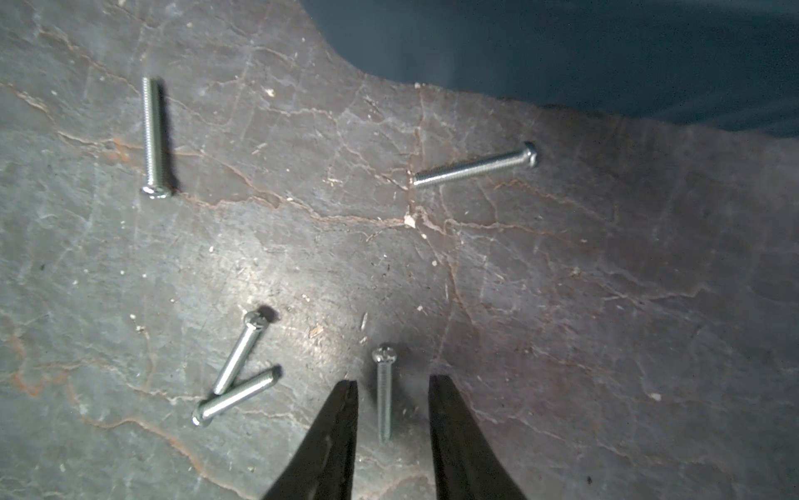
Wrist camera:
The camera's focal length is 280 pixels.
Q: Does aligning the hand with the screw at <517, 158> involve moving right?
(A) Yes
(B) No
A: (A) Yes
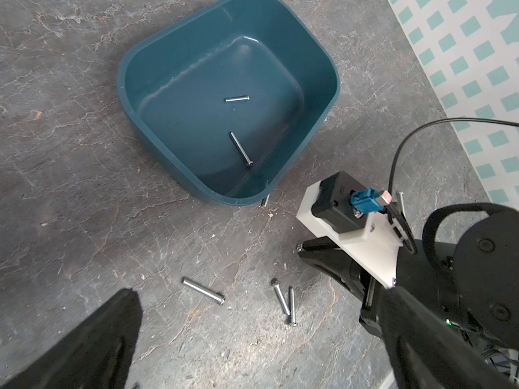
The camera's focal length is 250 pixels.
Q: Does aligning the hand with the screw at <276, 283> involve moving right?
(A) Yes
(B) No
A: (A) Yes
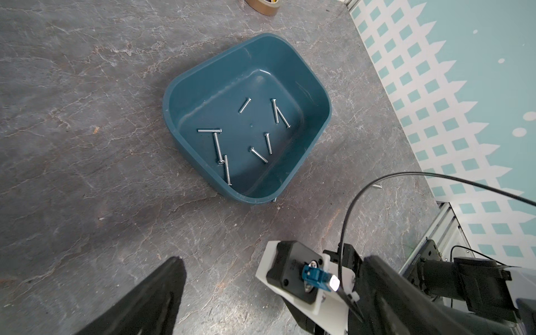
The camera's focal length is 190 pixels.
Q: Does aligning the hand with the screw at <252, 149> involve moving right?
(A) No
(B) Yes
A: (A) No
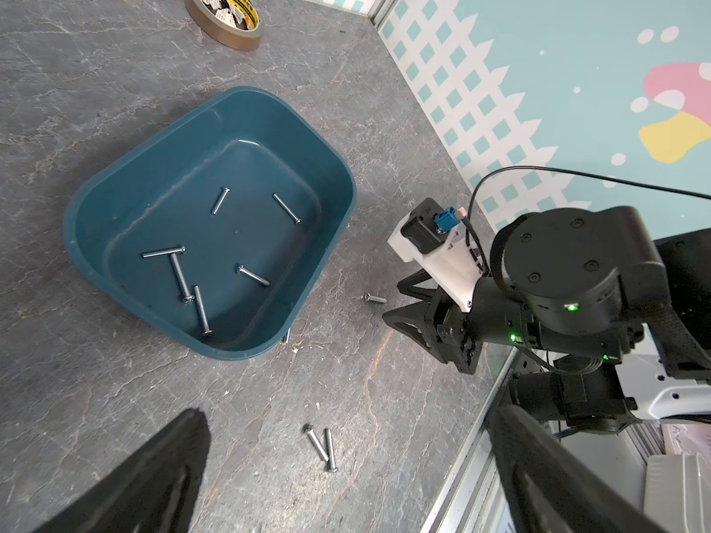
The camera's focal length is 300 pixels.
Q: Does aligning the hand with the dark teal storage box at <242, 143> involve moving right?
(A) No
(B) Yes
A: (A) No
